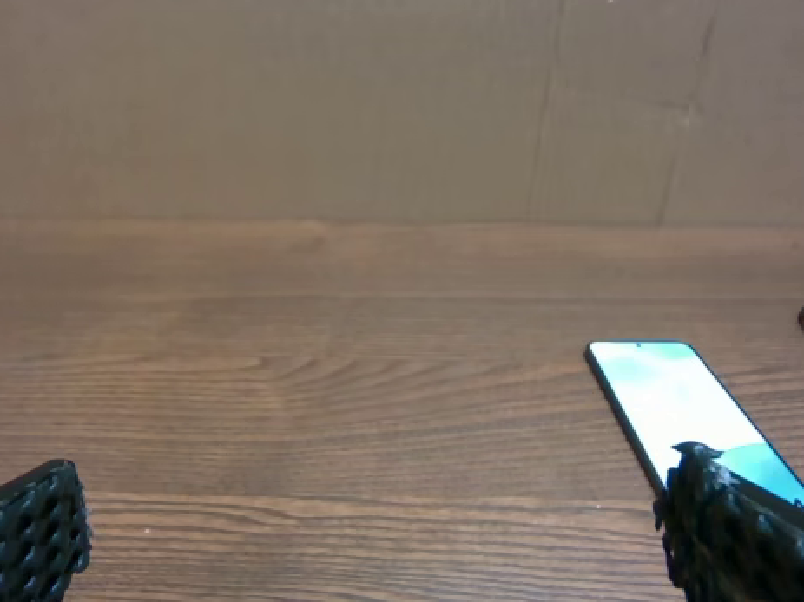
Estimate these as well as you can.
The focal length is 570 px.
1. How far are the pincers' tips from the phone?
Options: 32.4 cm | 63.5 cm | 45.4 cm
32.4 cm
